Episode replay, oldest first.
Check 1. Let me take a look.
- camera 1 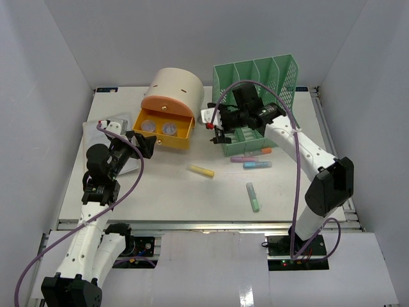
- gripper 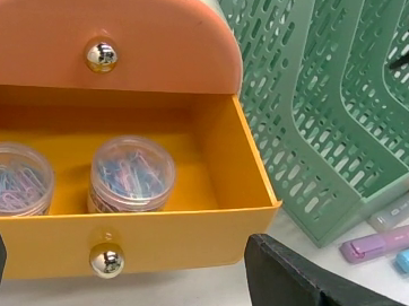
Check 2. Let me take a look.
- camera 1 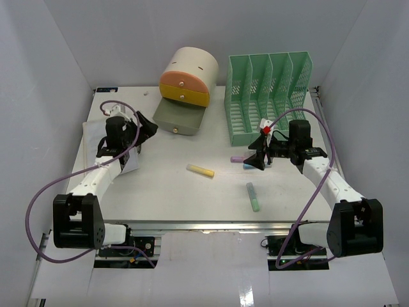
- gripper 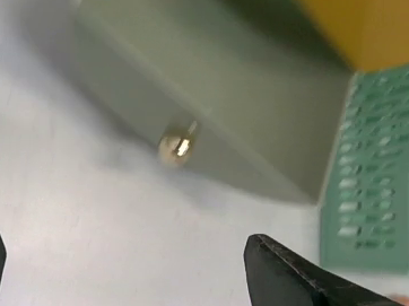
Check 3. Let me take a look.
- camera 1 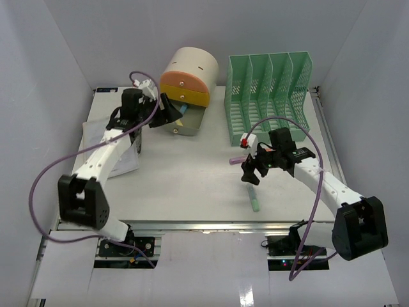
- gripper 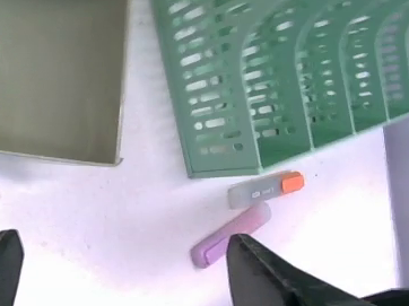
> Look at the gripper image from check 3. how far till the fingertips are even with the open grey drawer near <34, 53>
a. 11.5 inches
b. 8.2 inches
b
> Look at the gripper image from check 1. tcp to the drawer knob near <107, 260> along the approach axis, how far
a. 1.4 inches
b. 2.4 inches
b
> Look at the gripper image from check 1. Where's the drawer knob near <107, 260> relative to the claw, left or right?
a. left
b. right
a
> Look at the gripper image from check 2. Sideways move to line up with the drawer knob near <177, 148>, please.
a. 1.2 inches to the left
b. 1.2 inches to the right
b
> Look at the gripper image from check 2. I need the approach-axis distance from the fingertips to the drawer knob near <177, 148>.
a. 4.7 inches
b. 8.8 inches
a
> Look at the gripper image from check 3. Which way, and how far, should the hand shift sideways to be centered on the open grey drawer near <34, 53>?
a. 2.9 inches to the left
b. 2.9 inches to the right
a
